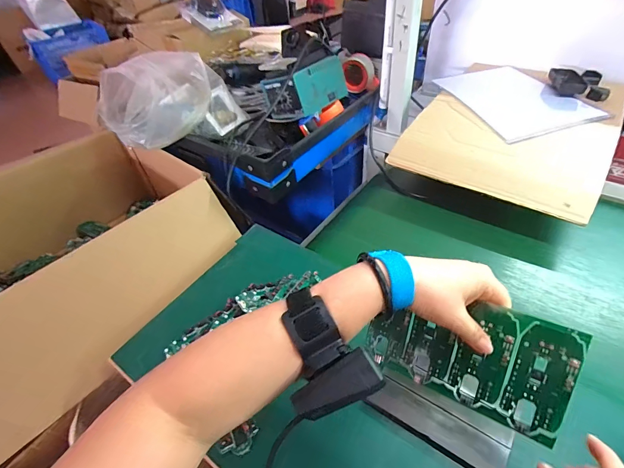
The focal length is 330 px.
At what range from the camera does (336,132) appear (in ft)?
2.405

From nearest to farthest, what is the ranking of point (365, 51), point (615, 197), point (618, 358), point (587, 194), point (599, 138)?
point (618, 358) < point (587, 194) < point (599, 138) < point (615, 197) < point (365, 51)

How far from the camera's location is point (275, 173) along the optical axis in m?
0.609

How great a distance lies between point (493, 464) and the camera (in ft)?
1.042

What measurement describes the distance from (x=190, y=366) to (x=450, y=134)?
59.1 centimetres

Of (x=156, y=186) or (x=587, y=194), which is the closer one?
(x=587, y=194)

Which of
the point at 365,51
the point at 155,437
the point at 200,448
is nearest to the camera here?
the point at 155,437

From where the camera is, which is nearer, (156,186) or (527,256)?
(527,256)

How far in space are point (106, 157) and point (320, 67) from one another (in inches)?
23.01

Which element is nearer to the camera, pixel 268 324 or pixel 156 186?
pixel 268 324

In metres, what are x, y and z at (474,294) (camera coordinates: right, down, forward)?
(0.144, 0.053, 0.280)

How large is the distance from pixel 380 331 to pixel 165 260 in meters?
0.400

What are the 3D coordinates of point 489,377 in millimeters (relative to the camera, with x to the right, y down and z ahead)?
(168, 136, 297)

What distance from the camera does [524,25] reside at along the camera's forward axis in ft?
2.499

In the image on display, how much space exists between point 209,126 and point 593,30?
85.3 centimetres

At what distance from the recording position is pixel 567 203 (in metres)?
0.493

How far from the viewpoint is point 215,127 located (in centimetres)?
76.3

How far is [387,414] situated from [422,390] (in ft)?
0.159

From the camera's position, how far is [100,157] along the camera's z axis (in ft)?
2.841

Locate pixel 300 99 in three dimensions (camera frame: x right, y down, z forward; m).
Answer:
(-0.021, -0.272, 0.690)

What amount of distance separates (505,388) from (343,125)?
2.016 feet

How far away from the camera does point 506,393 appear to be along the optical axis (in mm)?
288

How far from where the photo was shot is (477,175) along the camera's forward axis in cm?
56.3
